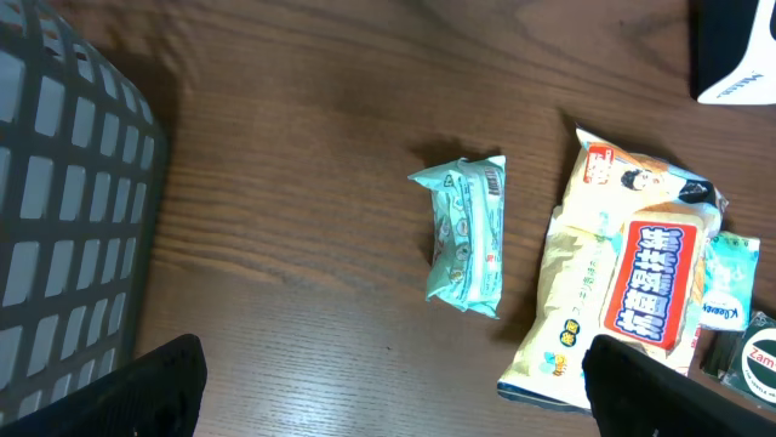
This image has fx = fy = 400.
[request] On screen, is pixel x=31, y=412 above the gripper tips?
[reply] no
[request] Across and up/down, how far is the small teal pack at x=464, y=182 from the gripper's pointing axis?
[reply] right by 5.3 cm and down by 2.8 cm
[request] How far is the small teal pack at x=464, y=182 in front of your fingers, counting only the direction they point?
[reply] 19.3 cm
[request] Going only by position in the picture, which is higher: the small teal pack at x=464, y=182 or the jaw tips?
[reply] the small teal pack at x=464, y=182
